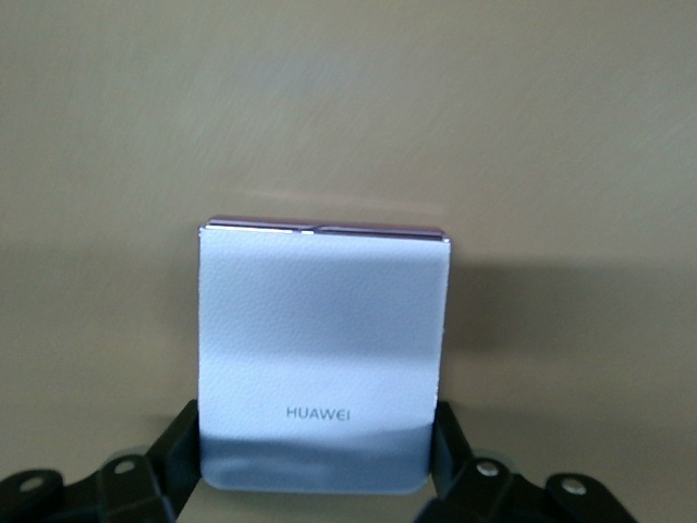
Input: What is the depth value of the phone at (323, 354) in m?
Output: 0.130
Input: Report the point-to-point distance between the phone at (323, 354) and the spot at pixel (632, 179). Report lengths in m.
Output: 0.117
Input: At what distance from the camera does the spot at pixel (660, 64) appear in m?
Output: 0.135
